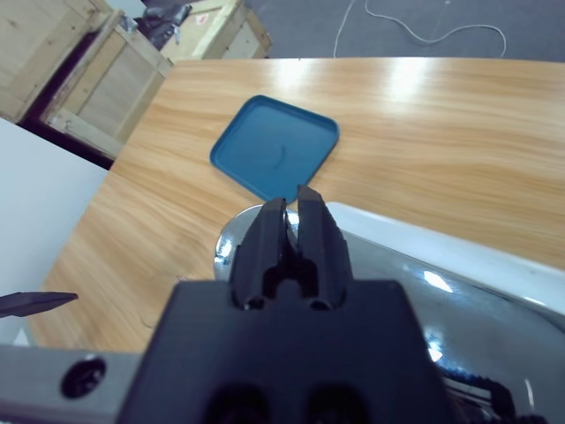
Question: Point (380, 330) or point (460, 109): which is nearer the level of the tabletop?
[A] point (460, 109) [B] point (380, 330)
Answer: A

